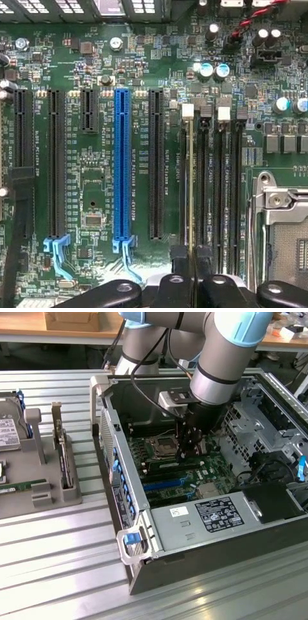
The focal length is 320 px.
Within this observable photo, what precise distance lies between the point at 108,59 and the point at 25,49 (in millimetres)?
52

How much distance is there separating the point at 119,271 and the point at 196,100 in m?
0.12

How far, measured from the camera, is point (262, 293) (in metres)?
0.10

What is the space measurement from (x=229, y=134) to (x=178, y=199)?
0.05 meters

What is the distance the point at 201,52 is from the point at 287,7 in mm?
54

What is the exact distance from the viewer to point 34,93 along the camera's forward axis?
0.20 m

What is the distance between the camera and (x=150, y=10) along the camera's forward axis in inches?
7.17

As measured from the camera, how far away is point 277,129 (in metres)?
0.19

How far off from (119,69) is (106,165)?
0.06 metres

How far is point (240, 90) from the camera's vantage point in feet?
0.64

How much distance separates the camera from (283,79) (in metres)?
0.19

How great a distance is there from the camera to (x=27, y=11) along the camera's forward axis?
18.6 centimetres

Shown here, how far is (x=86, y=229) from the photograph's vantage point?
0.20m

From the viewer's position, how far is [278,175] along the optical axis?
19.4 centimetres

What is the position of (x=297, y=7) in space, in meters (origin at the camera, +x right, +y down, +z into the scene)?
(0.080, -0.082, 0.175)

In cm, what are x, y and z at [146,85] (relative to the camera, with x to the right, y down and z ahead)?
(-0.4, -4.2, 19.8)

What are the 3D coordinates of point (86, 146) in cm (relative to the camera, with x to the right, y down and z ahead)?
(-4.2, -0.5, 20.1)

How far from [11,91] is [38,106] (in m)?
0.02
